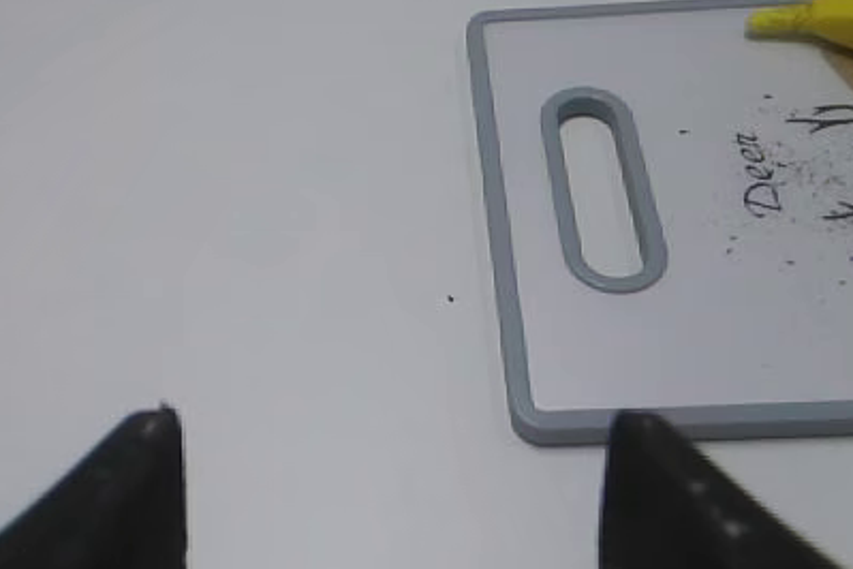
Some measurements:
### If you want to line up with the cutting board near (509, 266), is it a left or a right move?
right

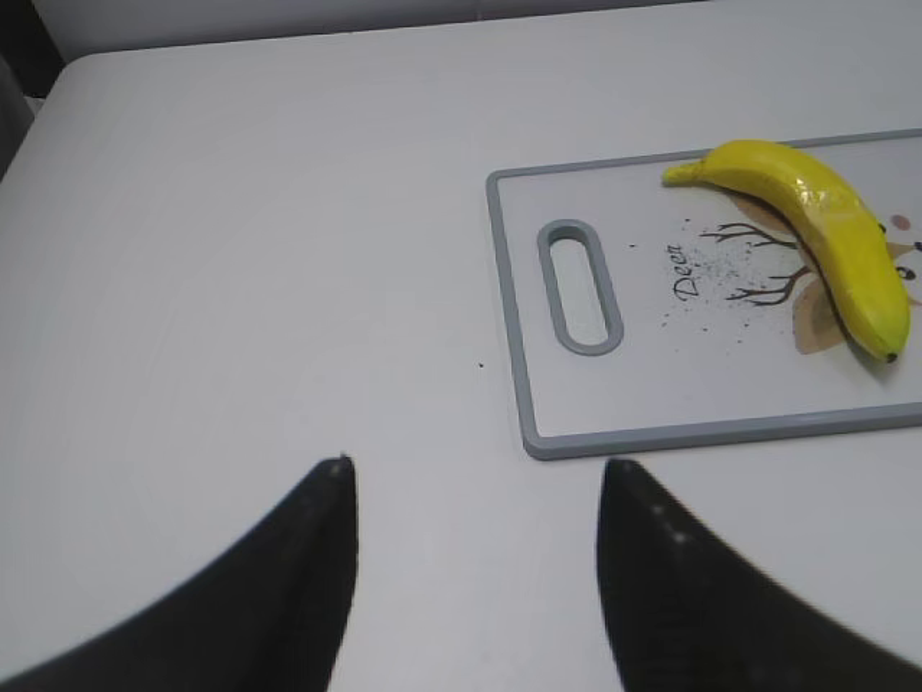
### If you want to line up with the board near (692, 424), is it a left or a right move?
right

